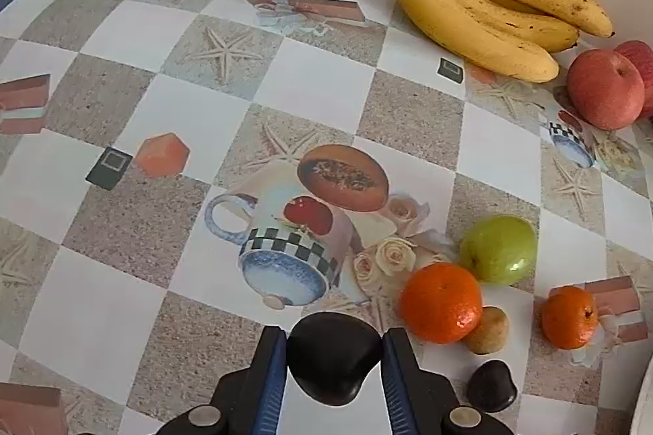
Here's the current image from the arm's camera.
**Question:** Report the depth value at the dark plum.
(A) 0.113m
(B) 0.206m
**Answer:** (A) 0.113m

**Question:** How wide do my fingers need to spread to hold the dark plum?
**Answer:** 0.026m

